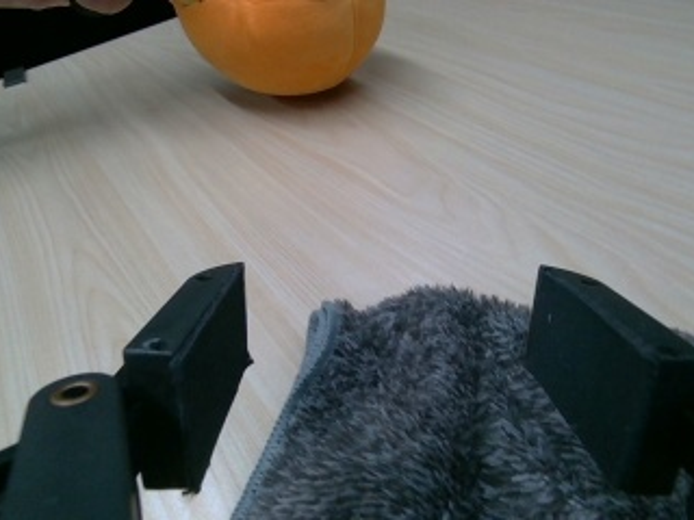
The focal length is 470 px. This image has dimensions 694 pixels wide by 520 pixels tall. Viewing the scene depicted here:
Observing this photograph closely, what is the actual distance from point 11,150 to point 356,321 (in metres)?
0.340

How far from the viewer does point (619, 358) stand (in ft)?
0.240

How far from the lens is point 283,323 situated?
0.203m

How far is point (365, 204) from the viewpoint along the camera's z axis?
25.2 centimetres

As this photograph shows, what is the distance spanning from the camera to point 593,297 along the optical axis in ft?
0.273

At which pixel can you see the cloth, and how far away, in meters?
[426, 445], 0.118 meters

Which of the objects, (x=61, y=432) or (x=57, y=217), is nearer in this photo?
(x=61, y=432)

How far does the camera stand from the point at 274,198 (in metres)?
0.268

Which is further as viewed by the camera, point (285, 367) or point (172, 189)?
point (172, 189)

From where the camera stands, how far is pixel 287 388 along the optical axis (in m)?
0.180

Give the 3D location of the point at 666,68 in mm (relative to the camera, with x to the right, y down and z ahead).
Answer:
(209, -126, 309)

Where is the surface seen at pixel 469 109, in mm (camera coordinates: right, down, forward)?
(80, -98, 307)

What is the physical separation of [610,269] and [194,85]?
346 millimetres

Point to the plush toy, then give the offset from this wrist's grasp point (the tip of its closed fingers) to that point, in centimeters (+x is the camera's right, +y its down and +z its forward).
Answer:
(285, 40), offset (-4.6, -14.6, 18.0)

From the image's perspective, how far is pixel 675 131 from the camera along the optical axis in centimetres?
26.0

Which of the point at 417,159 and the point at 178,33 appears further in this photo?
the point at 178,33

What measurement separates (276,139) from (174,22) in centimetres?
32.7

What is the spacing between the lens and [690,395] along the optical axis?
2.64 inches

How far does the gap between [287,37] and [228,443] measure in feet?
0.783
